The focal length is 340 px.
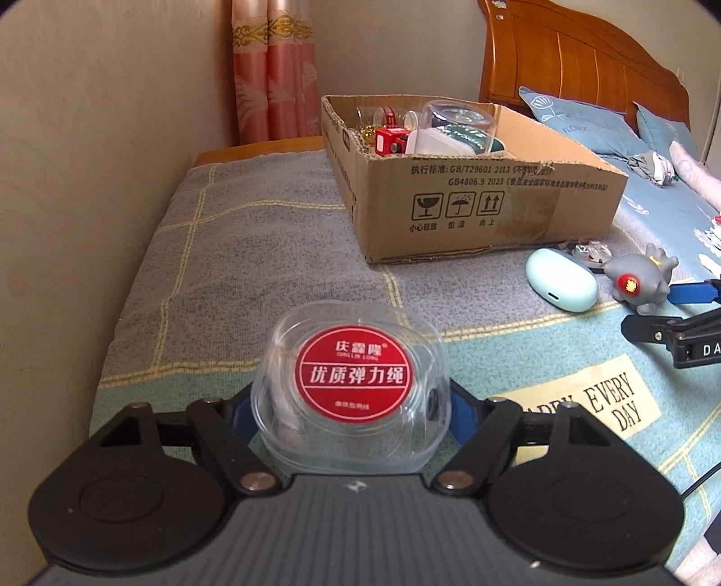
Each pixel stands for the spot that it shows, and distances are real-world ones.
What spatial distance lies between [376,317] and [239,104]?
0.679 metres

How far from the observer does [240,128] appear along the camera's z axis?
62.6cm

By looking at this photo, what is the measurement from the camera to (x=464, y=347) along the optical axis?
18.0cm

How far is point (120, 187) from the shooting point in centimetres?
21.4

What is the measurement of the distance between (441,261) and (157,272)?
0.211 metres

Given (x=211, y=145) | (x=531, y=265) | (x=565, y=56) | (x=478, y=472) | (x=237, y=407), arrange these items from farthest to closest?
(x=565, y=56), (x=211, y=145), (x=531, y=265), (x=237, y=407), (x=478, y=472)

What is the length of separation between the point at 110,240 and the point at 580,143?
1276 millimetres

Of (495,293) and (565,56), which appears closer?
(495,293)

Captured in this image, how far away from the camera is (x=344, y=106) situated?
353 millimetres

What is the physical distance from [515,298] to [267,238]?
0.180 m

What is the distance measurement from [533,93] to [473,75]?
0.918 ft

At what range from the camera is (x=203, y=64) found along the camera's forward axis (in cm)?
40.4

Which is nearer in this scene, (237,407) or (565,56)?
(237,407)

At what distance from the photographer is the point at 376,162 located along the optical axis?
0.565 feet

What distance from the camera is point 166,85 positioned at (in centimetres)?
28.7

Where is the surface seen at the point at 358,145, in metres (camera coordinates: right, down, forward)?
(0.001, -0.094, 0.186)

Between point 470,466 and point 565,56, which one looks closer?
point 470,466

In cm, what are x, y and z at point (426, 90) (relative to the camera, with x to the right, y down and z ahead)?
(29.6, -89.8, 119.1)

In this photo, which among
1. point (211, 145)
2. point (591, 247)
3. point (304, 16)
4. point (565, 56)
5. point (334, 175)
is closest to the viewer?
point (591, 247)

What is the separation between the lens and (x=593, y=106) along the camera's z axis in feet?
3.430

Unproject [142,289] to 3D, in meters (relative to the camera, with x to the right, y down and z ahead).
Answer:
(-0.156, -0.010, 0.209)

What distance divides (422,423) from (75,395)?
0.188 metres

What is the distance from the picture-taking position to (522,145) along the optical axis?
357 mm
